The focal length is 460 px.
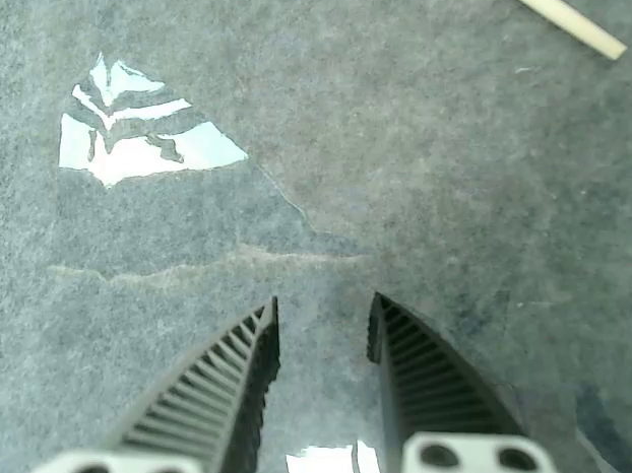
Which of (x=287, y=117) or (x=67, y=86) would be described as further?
(x=67, y=86)

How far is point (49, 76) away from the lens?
0.193 m

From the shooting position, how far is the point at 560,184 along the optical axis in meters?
0.132

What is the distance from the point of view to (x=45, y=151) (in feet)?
0.614

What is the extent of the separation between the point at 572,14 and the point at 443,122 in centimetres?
4.8

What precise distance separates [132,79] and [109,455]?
0.150 meters

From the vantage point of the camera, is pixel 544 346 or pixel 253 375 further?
pixel 544 346

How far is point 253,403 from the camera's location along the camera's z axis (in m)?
0.099

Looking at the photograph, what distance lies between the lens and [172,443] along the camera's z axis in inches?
3.13

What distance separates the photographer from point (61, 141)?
7.32 inches

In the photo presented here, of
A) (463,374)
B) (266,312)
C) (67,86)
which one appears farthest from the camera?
(67,86)

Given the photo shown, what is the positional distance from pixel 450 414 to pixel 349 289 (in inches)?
2.53

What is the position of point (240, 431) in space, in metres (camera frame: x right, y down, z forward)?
(-0.014, 0.037, 0.087)

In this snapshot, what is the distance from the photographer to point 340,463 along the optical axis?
0.136m

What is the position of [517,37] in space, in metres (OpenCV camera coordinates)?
(0.062, -0.061, 0.142)

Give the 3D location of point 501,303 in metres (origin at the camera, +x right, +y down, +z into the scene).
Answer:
(0.053, 0.019, 0.131)

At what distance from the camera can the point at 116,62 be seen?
18.5cm

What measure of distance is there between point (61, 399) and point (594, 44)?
0.690 feet

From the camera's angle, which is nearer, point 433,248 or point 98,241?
point 433,248

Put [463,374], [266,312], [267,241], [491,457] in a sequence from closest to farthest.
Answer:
1. [491,457]
2. [463,374]
3. [266,312]
4. [267,241]

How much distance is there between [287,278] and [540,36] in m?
0.108

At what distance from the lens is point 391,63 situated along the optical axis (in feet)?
0.500

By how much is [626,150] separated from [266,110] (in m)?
0.111
